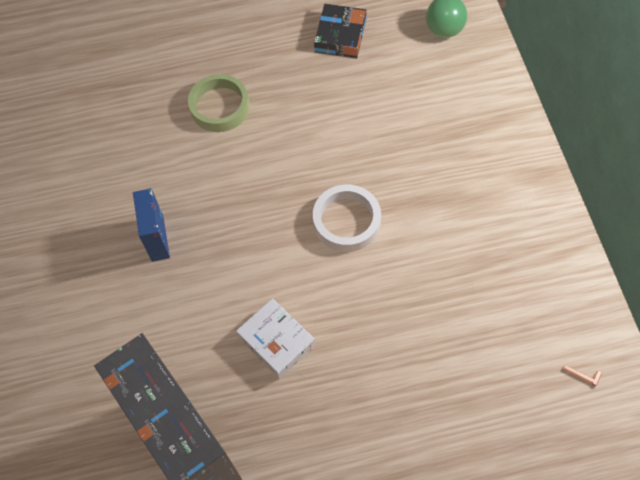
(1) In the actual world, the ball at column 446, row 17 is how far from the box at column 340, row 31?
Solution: 0.17 m
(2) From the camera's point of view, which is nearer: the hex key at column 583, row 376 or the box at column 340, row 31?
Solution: the hex key
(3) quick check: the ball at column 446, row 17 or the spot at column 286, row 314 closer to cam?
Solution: the spot at column 286, row 314
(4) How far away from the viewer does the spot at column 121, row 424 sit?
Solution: 1.08 m
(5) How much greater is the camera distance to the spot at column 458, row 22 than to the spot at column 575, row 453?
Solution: 0.25 m
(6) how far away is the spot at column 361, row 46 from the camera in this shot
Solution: 1.34 m
